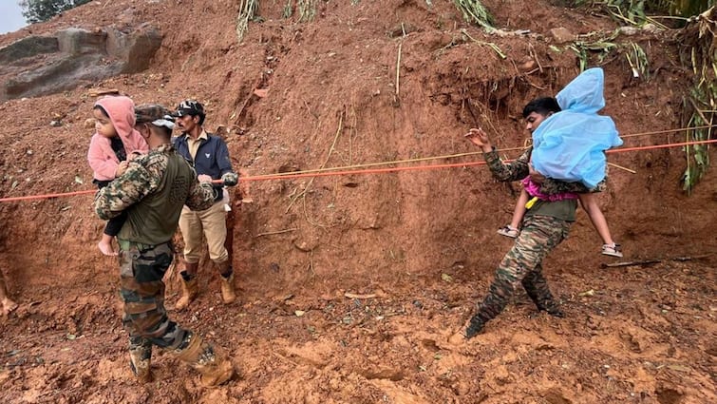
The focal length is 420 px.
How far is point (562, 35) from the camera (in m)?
5.04
